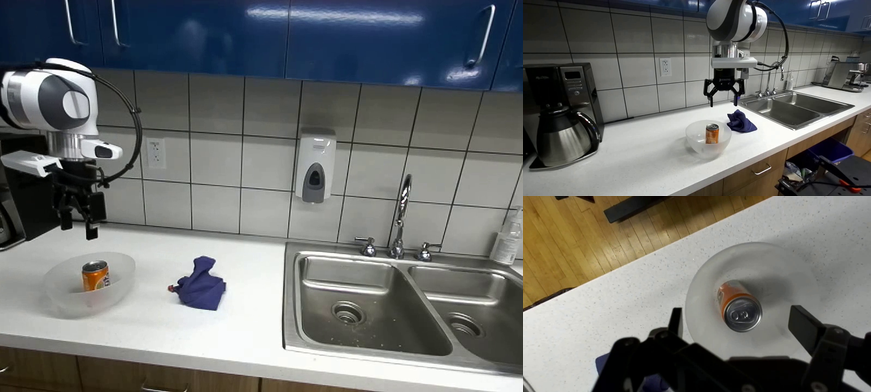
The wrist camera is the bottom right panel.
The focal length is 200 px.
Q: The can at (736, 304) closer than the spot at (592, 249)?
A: yep
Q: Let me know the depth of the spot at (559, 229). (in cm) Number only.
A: 114.4
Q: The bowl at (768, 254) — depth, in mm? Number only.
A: 322
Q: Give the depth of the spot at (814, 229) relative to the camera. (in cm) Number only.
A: 34.5
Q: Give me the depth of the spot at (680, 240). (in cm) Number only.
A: 34.8
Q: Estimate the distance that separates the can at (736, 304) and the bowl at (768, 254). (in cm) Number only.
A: 12.3
